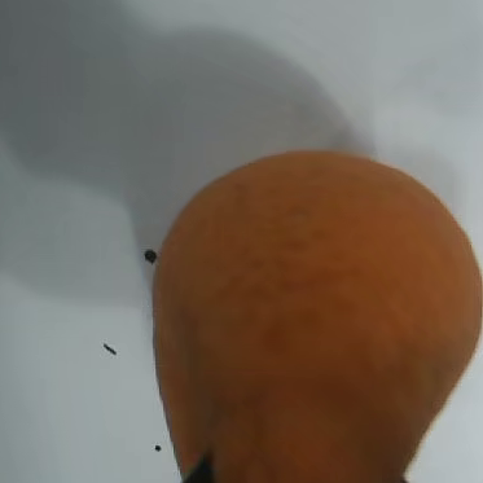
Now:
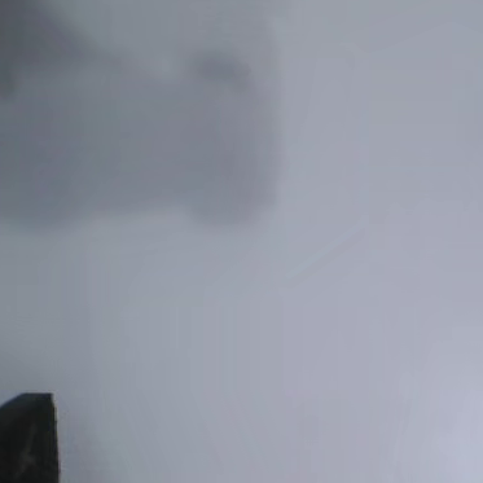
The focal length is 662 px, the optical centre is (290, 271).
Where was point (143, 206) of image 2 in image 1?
out of view
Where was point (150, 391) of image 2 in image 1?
out of view
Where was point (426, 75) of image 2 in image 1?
out of view
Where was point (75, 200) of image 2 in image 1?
out of view
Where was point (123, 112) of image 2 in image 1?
out of view
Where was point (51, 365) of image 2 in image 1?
out of view
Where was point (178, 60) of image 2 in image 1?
out of view
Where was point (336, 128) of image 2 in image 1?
out of view
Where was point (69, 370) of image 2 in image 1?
out of view
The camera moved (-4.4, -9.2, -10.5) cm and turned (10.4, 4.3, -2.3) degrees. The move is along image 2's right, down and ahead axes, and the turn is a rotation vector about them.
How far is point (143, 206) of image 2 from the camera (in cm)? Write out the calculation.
Same point in image 1: out of view, so can't triangulate
Estimated depth: about 26.7 cm
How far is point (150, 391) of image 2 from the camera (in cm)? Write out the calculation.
Same point in image 1: out of view, so can't triangulate
Estimated depth: about 27.1 cm
